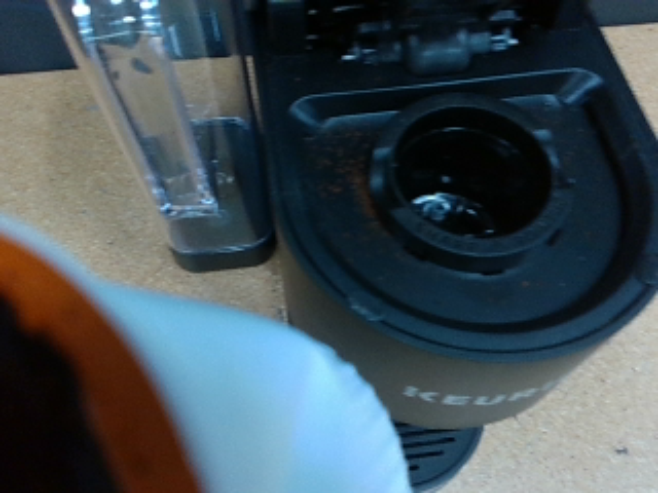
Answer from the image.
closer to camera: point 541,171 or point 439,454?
point 541,171

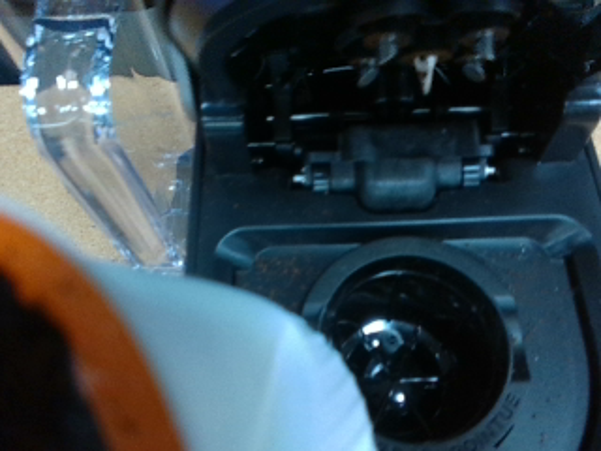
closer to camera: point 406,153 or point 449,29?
point 449,29

